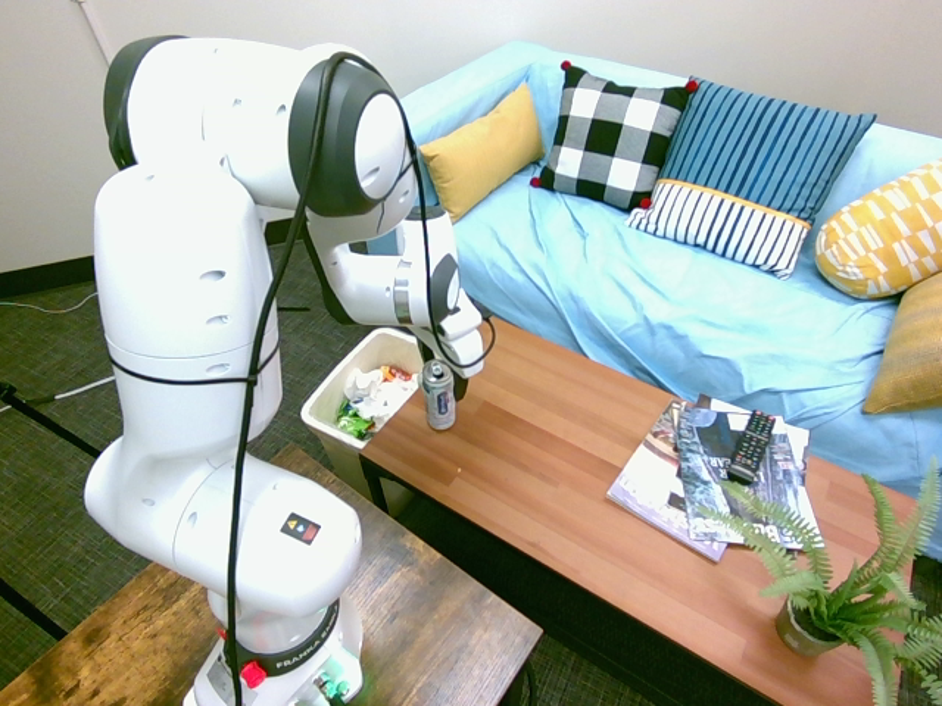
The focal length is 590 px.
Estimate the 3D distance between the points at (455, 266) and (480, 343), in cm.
14.8
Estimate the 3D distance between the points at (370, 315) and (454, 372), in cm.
22.8
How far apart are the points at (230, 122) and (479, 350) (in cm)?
57.2
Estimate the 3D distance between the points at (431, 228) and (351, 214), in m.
0.407
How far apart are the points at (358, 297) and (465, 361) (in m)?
0.207
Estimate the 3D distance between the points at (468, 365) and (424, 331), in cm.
11.6
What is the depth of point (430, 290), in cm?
76.7
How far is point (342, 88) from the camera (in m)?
0.377
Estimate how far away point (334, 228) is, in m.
0.616
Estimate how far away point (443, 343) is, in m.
0.937
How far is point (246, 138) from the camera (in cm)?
38.5
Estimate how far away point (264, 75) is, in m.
0.385
